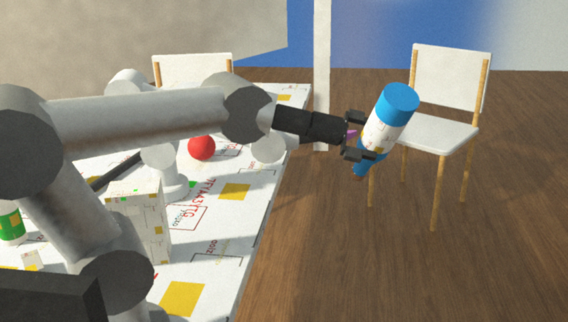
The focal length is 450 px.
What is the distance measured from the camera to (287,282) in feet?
6.632

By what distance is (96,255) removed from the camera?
1.846 ft

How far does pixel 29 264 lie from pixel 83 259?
0.346m

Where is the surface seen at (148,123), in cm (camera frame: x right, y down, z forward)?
(-18.3, -5.0, 60.9)

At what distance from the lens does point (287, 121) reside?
771 millimetres

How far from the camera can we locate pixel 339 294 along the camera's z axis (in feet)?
6.367

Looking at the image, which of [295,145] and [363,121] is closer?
[363,121]

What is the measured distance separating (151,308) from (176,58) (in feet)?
6.092

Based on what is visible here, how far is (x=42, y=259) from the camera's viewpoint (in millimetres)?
906

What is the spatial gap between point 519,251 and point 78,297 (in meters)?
2.283

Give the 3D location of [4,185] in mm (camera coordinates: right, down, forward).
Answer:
(-296, 26, 476)

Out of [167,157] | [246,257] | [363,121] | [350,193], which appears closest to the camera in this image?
[363,121]

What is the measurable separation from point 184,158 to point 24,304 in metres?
1.001

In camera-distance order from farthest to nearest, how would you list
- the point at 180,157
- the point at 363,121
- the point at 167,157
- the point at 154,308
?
the point at 180,157, the point at 167,157, the point at 363,121, the point at 154,308

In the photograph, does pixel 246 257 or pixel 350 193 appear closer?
pixel 246 257

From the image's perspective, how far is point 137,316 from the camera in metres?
0.649

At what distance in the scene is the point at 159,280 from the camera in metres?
0.841

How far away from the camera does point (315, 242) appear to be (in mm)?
2282

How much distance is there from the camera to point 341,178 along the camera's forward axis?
288.4cm

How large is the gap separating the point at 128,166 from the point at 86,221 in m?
0.717

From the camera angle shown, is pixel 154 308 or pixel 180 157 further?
pixel 180 157

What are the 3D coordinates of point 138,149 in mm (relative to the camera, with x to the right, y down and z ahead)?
(-446, -34, 1379)

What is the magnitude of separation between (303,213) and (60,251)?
6.572ft
